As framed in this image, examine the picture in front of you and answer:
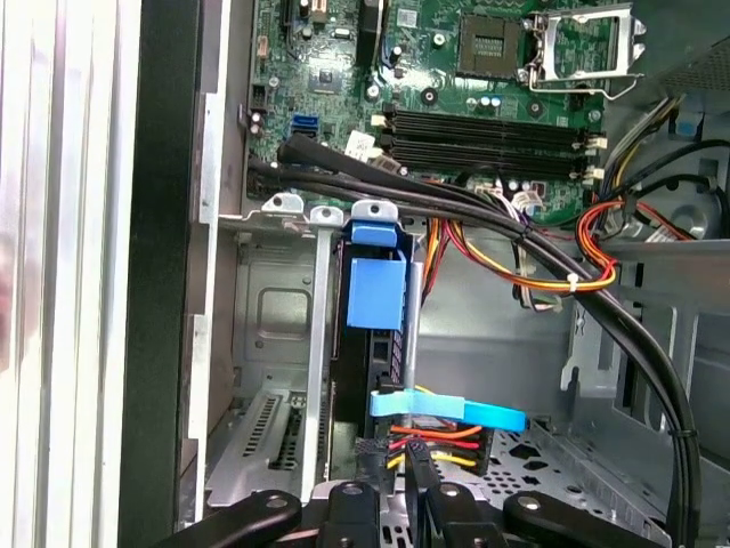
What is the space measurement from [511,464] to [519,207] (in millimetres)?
164

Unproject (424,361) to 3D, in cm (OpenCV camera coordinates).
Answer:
(4.4, 6.1, 33.6)

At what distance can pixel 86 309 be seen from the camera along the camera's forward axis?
31.8cm

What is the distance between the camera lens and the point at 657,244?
0.247 meters

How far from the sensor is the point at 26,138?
1.010ft

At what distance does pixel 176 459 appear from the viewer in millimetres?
154

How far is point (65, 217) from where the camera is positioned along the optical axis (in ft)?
1.027

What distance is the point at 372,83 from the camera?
30.5 cm

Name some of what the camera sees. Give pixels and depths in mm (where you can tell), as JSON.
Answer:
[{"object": "blue data cable", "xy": [446, 408]}, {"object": "red-and-yellow power plug", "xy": [439, 440], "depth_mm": 182}, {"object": "disk", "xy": [367, 365], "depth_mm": 177}]

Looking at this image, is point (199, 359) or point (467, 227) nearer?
point (199, 359)

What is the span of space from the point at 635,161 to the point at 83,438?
0.447 m

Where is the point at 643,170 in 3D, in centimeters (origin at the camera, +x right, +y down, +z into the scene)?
(19.0, -7.4, 30.5)

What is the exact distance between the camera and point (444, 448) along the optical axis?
18.3 centimetres

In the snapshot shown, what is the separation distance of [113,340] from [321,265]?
0.224 metres

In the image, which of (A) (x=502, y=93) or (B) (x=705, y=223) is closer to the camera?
(A) (x=502, y=93)

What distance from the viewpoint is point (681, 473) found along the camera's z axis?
205 millimetres

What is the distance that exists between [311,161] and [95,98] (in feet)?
0.588
